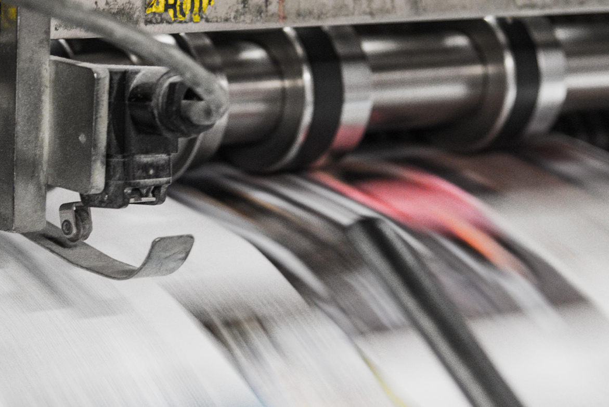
Q1. Which is closer to the camera if you compare the spot at pixel (14, 39) and the spot at pixel (295, 111)?
A1. spot at pixel (14, 39)

Q2. Depth estimate for the spot at pixel (503, 69), please. Measure in inches. Leave out the unit.
A2. 46.2

Q3. Would you say the spot at pixel (384, 60) is behind the curved metal guide finger, depth-wise, from the camera's view?
A3. yes

Q4. Kindly provide the distance between the spot at pixel (14, 39) and the curved metal guide finger near (113, 267). Measure in inches. Leave out the unit.
A4. 4.8

